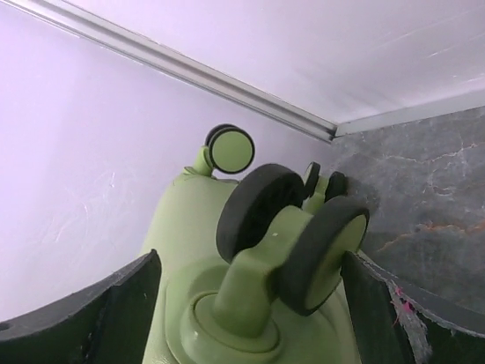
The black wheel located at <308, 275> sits 0.03 m from the gripper's fingertips.
